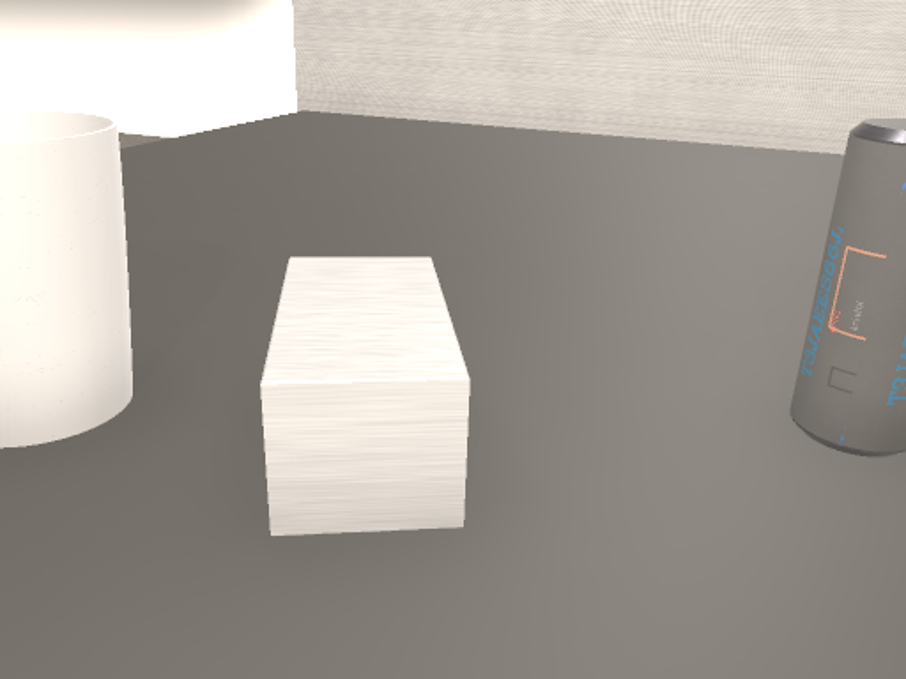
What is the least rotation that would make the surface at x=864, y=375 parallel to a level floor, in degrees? 90°
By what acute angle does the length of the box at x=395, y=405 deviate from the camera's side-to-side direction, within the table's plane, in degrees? 83°
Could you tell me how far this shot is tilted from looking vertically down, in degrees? 67°
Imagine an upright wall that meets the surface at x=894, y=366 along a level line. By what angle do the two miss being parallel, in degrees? 0°
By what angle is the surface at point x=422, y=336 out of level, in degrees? 0°
